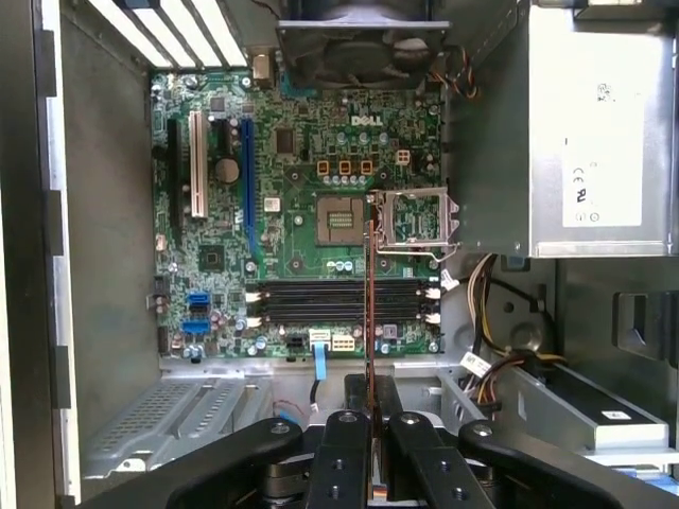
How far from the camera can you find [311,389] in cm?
36.7

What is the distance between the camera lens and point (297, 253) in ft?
1.18

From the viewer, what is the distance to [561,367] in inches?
12.82

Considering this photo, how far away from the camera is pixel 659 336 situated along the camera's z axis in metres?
0.22

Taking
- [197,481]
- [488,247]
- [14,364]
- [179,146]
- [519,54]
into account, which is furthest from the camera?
[179,146]

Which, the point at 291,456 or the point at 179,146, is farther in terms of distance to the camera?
the point at 179,146

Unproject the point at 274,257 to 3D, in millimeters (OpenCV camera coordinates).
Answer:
(-56, -2, 358)

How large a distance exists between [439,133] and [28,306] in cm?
31.0

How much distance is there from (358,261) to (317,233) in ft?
0.14

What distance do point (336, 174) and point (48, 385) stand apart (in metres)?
0.25

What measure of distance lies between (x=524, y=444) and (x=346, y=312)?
259mm

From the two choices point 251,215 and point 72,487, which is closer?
point 72,487

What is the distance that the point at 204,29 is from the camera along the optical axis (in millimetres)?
282

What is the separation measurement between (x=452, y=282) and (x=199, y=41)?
27.4 centimetres

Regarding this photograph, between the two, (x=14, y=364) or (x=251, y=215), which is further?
(x=251, y=215)

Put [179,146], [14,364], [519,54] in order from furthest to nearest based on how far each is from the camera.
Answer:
1. [179,146]
2. [519,54]
3. [14,364]

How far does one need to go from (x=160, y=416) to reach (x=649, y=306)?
31.1 cm

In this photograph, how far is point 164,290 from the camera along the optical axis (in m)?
0.35

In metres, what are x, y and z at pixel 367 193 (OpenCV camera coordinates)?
(0.023, -0.055, 0.356)

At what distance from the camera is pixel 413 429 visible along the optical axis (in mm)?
112

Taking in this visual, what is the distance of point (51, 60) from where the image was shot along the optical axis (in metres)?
0.20

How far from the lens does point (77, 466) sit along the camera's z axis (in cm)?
21.5

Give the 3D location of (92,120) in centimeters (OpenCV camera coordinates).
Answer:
(-16.2, -9.1, 27.3)
